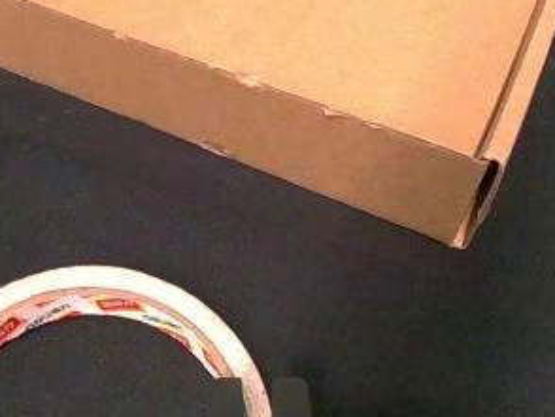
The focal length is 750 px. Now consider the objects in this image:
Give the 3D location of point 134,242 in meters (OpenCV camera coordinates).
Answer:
(-0.041, 0.010, 0.214)

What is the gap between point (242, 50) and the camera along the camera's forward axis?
26.2cm

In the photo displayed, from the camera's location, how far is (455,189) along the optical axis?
7.87 inches

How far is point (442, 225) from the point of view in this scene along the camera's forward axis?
21.4 centimetres

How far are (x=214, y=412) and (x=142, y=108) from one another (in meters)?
0.11

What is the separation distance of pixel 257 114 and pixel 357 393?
8.0cm

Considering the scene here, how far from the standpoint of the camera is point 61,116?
0.24 m

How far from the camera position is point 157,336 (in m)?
0.20

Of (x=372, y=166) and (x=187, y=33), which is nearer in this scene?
(x=372, y=166)

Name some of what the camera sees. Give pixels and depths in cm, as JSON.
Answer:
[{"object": "white tape", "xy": [31, 357], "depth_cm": 19.2}]

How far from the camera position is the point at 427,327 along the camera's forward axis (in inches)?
7.98

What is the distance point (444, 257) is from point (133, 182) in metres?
0.10

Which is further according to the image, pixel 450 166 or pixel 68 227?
pixel 68 227

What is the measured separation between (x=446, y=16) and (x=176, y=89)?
0.12m

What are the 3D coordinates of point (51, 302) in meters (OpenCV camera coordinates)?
(-0.059, 0.025, 0.194)

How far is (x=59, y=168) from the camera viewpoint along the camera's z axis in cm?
22.9

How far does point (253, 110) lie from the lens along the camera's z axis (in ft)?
0.69
